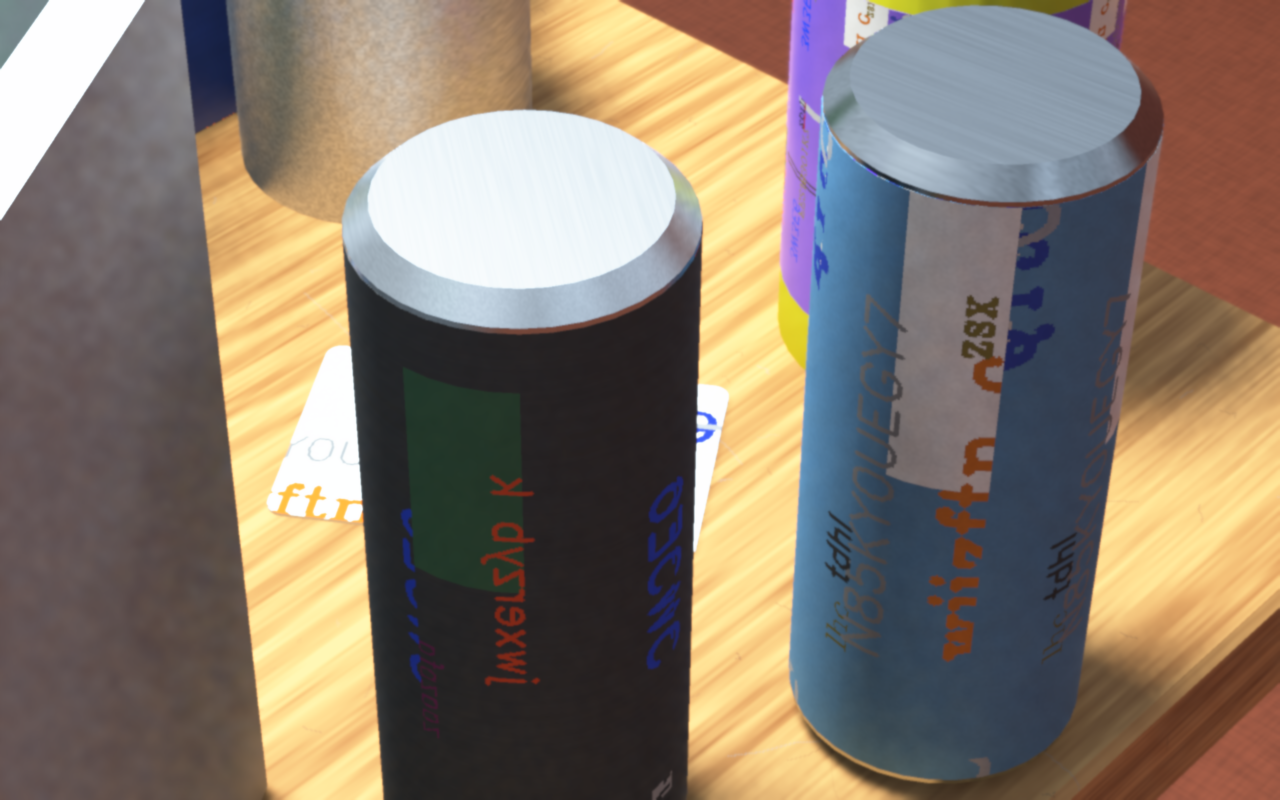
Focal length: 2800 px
How far off is the can near column 527, row 457 from whoever took this picture? Answer: 16.0 inches
How far off is pixel column 1039, row 343 from whoever took this picture? Answer: 17.1 inches
How far off is pixel column 840, row 562 from whoever took this picture? Answer: 18.7 inches
How far off is pixel column 486, row 692 from whoever took this picture? Answer: 17.3 inches
How far off is pixel column 464, row 462 from whoever took this picture? Answer: 16.1 inches
How far off is pixel column 393, row 529 from whoever took this picture? Answer: 16.8 inches
